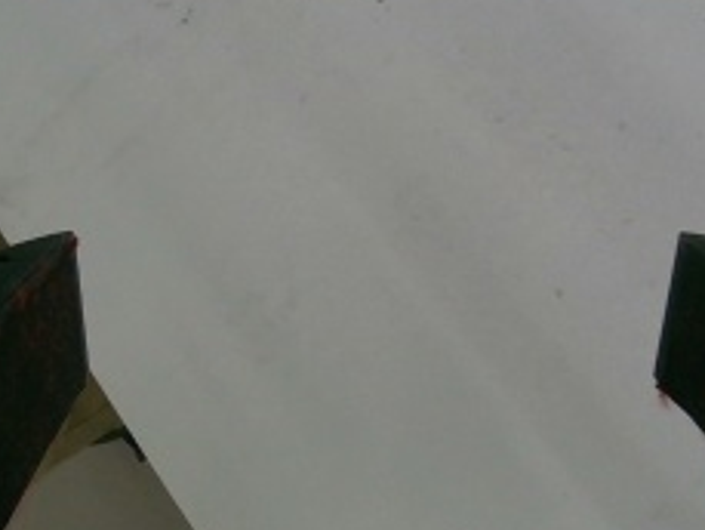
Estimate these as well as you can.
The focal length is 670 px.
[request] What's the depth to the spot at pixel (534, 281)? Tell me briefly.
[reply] Looking through the camera, the spot at pixel (534, 281) is about 0.272 m away.
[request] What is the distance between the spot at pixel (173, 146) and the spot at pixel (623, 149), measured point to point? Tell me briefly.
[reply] distance from the spot at pixel (173, 146) to the spot at pixel (623, 149) is roughly 0.190 m
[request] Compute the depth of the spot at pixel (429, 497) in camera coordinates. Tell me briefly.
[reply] Seen from the camera, the spot at pixel (429, 497) lies at a depth of 0.274 m.
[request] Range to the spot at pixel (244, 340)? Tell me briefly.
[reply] The distance between the lens and the spot at pixel (244, 340) is 0.288 m.
